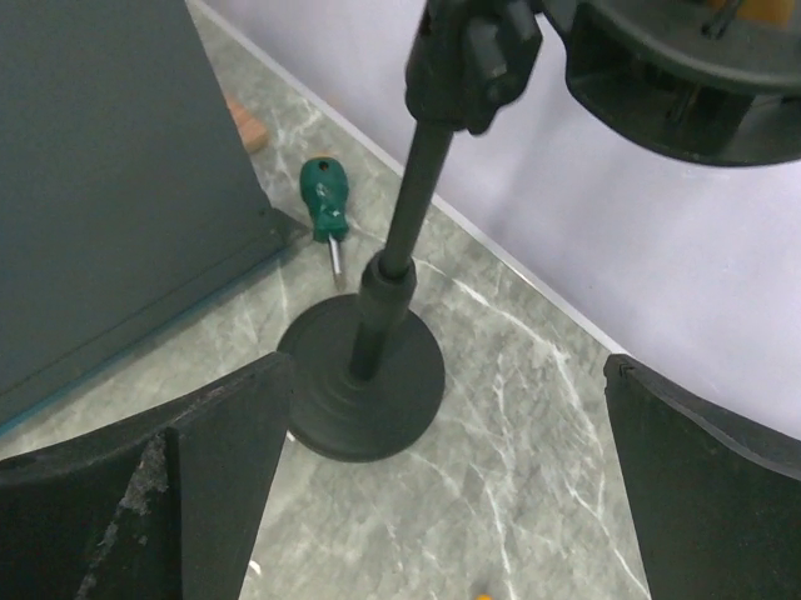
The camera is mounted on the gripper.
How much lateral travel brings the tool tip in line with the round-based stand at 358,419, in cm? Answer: Left: 6.0 cm
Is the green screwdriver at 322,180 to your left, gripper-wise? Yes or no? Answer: Yes
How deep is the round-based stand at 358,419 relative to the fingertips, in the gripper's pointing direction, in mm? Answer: Roughly 73 mm
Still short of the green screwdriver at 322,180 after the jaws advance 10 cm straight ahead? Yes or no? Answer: Yes
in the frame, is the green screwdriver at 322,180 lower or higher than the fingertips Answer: Higher
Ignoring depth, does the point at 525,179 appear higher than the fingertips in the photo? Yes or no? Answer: Yes
